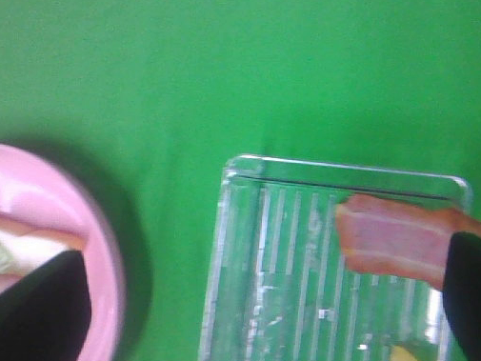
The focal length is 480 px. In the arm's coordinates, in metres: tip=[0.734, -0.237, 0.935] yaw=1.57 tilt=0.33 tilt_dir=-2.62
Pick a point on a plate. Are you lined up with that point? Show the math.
Plate: at (4, 179)
Spot straight below the gripper: (299, 177)
Gap right in the image ~ -0.216 m
Gap up in the image ~ -0.009 m
Image right, in the arm's axes = (cos(yaw), sin(yaw)) = (cos(1.57), sin(1.57)) = (0.001, 1.000)
Image up, in the arm's axes = (-sin(yaw), cos(yaw)) = (-1.000, 0.001)
Move = gap right * image right + gap up * image up = -0.216 * (0.001, 1.000) + (-0.009) * (-1.000, 0.001) = (0.009, -0.216) m
Target = tip + move = (0.734, -0.237) + (0.009, -0.216) = (0.743, -0.453) m
Distance to move = sqrt(0.009**2 + (-0.216)**2) = 0.216 m
Lined up (within 0.02 m)? 0.216 >= 0.02, so no
